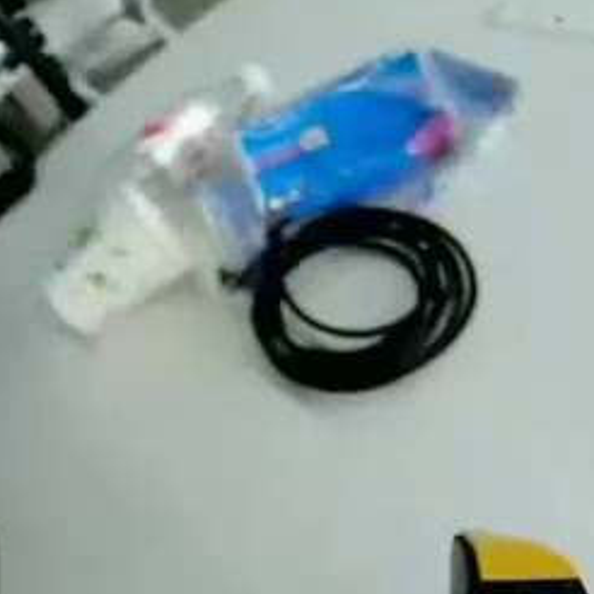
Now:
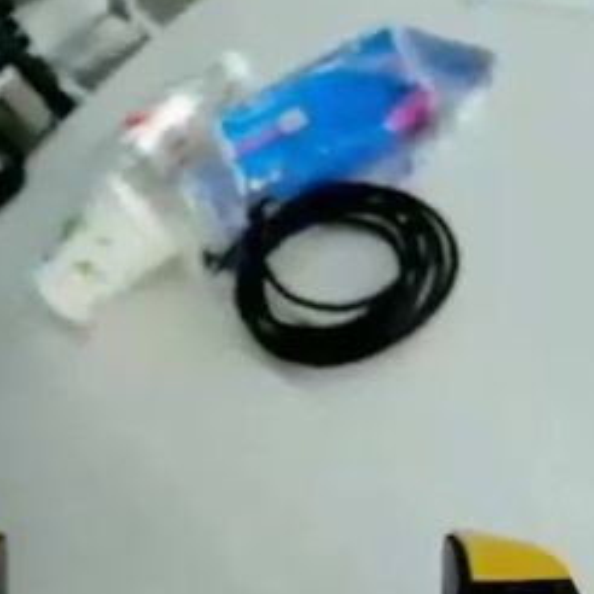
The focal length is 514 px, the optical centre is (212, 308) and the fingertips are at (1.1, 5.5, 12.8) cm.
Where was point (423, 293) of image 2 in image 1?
[441, 323]
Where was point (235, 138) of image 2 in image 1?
[255, 154]
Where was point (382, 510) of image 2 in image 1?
[395, 532]
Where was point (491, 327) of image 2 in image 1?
[510, 354]
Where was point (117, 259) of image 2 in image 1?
[131, 271]
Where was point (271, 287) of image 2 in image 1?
[288, 308]
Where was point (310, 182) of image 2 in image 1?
[330, 203]
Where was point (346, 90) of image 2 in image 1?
[369, 111]
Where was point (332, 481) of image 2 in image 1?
[343, 505]
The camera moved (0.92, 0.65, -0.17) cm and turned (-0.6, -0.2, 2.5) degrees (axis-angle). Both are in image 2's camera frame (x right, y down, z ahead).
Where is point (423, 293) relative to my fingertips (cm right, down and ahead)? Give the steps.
In image 1: (441, 323)
Lens distortion: too large to triangulate
Depth ~ 22.0 cm
Right of the camera ~ 9.6 cm
Down from the camera ~ -0.7 cm
From the fingertips = (right, down, depth) - fingertips = (9.6, -0.7, 22.0) - (1.1, 5.5, 12.8) = (8.5, -6.2, 9.2) cm
If I closed now, would that point be between the fingertips? no
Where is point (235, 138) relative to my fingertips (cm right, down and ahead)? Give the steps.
In image 1: (255, 154)
Lens distortion: small
Without the rotation = (255, 154) rotated by (0.6, 0.2, -2.5) degrees = (250, 146)
Shift in x = 250 - 235 = 15 px
Pixels from centre = 250 - 212 = 38 px
Depth = (focal length * move right - pixels from centre * move ahead) / shift = (514 * 0.92 - 38 * (-0.17)) / 15 = (472.88 - (-6.46)) / 15 = 479.34 / 15 = 32.0 cm
Right of the camera ~ 1.5 cm
Down from the camera ~ -11.0 cm
From the fingertips = (right, down, depth) - fingertips = (1.5, -11.0, 32.0) - (1.1, 5.5, 12.8) = (0.4, -16.5, 19.2) cm
If I closed now, would that point be between the fingertips? no
